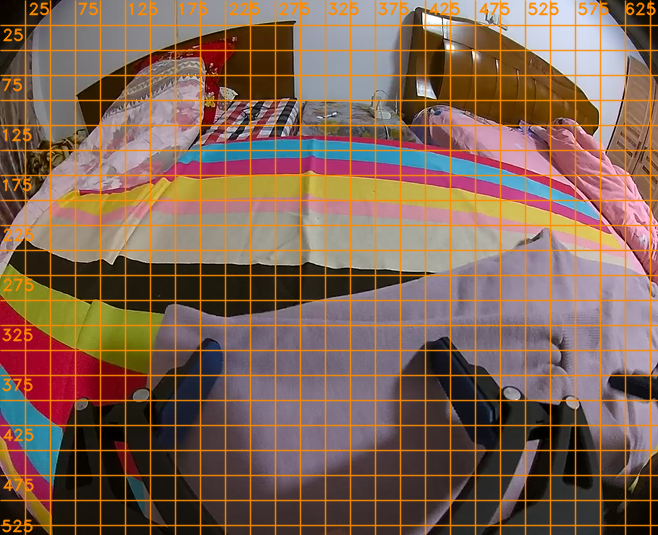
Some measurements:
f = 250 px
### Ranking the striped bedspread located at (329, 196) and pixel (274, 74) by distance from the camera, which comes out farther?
Pixel (274, 74).

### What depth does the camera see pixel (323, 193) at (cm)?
Approx. 23.4 centimeters.

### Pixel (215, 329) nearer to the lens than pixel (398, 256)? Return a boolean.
True

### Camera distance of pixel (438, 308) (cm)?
Approx. 12.8 centimeters.

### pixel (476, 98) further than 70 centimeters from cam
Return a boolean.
True

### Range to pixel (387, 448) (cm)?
Approx. 8.4 centimeters.

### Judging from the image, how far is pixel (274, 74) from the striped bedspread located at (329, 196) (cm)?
Approx. 125.3 centimeters.

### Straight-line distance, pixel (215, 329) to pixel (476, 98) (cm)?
Approx. 153.5 centimeters.

